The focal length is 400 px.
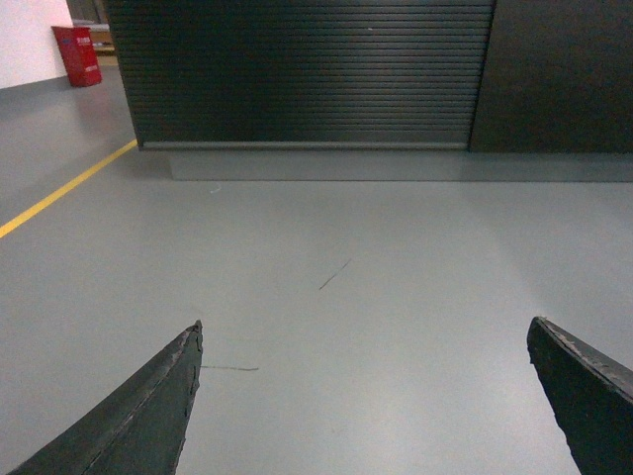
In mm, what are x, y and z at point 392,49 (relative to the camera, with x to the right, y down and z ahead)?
(238, -695, 1411)

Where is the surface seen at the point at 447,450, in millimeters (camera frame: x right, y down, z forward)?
(212, 357, 687)

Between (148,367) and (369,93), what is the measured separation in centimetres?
153.3

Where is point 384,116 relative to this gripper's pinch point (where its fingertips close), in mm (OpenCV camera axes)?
(217, -516, 1418)

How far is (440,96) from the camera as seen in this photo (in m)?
1.480

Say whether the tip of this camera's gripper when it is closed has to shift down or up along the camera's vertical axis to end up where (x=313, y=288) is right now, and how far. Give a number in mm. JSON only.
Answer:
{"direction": "down", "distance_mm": 95}

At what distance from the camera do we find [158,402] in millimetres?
79

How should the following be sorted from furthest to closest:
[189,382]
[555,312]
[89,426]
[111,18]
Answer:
[111,18], [555,312], [189,382], [89,426]

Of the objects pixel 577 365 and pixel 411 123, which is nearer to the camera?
pixel 577 365

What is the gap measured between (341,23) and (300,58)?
0.610ft

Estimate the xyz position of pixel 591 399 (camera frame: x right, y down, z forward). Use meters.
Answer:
(0.052, 0.030, 0.077)

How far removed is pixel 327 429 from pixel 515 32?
54.93 inches

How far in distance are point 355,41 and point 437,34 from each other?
28.5cm

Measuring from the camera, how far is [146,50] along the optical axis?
1445 millimetres

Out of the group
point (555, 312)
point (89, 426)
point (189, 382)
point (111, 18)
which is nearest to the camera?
point (89, 426)

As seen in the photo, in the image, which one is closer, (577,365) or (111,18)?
(577,365)

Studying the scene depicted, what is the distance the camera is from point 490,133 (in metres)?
1.524

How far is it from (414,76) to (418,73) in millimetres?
17

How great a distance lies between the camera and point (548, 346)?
90 millimetres

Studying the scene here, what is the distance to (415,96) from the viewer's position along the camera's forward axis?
1483 millimetres

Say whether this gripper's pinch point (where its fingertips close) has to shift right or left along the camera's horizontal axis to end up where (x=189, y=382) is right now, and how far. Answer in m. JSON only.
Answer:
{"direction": "left", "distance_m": 0.041}

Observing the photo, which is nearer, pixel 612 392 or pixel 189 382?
pixel 612 392

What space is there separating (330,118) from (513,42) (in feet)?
2.242

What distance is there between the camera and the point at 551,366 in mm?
89

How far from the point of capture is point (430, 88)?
1.468 metres

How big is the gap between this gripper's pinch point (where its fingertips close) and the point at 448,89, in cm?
155.8

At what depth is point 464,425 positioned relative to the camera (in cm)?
72.7
